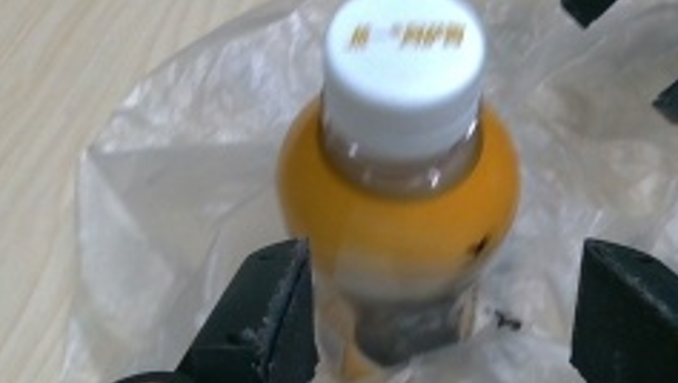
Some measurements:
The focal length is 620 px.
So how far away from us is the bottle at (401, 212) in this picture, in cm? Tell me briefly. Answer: 13.1 cm.
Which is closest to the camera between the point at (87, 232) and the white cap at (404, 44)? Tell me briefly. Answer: Going with the white cap at (404, 44).
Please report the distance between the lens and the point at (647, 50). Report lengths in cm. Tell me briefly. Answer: I'd say 30.3 cm.
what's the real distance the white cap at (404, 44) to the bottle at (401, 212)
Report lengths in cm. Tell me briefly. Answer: Looks like 3.5 cm.
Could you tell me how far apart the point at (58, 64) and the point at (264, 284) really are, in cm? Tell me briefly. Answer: approx 29.5 cm
